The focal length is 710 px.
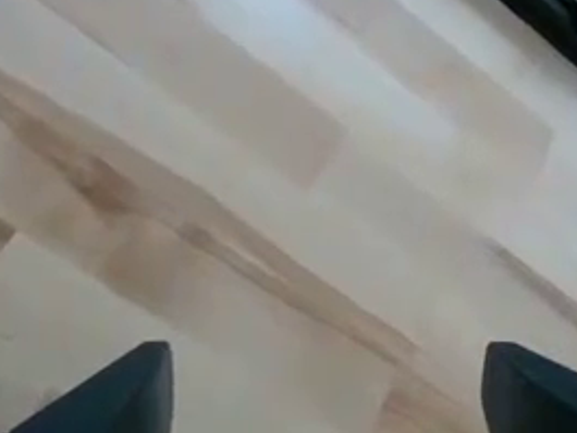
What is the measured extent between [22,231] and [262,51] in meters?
0.143

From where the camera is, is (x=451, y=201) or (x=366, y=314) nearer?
(x=366, y=314)

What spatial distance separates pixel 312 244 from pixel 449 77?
0.441 ft

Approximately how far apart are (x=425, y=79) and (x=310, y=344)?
16.2 centimetres

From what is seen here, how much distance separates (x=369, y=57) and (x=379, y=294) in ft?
0.410

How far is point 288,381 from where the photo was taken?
0.304 metres

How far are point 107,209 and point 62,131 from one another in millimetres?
37

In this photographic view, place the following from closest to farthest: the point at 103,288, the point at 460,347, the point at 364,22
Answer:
the point at 103,288 → the point at 460,347 → the point at 364,22

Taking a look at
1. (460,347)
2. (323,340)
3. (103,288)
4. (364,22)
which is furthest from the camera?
(364,22)

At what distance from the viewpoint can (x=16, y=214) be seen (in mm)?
276

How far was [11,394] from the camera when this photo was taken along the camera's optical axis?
25.7cm

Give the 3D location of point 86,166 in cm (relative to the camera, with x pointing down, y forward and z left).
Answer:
(-2.0, 29.3, 8.4)

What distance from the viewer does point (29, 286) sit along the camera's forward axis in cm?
27.1

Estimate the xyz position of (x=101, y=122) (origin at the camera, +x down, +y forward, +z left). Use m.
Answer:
(-0.039, 0.302, 0.079)

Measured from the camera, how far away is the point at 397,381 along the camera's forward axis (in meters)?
0.326

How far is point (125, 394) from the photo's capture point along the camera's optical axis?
8.3 cm

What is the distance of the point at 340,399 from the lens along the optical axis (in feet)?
1.023

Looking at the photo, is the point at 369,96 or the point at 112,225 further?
the point at 369,96

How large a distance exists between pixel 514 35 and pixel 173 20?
0.685 ft

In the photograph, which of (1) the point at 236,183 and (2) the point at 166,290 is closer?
(2) the point at 166,290

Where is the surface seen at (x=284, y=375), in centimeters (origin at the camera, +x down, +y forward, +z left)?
(6.9, 30.4, 0.2)

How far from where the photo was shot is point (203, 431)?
28.3cm

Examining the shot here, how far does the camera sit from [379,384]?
0.322 m
